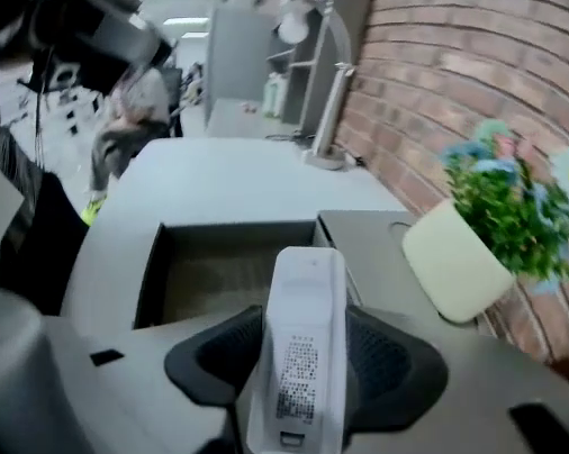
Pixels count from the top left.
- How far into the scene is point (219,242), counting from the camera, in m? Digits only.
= 0.190
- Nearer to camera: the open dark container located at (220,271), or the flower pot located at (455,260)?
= flower pot
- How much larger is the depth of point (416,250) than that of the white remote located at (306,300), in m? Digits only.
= 0.058
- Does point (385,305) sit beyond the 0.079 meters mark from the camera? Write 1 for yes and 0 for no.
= 1
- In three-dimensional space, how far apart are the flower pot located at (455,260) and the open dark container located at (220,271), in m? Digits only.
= 0.237
